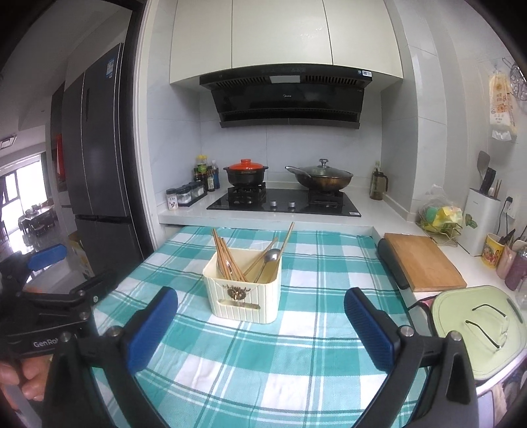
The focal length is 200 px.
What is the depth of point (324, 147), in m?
1.189
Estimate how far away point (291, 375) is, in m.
0.300
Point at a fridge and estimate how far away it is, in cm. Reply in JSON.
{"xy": [96, 184], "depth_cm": 92.2}
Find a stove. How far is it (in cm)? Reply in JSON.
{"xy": [283, 201], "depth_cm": 105.2}
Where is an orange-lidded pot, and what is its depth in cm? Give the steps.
Position in the image: (246, 171)
Opposite edges: (227, 173), (264, 172)
Span in pixels = √((264 - 227)² + (173 - 172)²) = 37 px
Actual span ≈ 20.2 cm
Distance from the camera = focal length · actual span / span in pixels = 200 · 20.2 / 37 = 109.2 cm
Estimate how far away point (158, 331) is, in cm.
8.8
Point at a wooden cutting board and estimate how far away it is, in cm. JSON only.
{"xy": [425, 263], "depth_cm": 44.4}
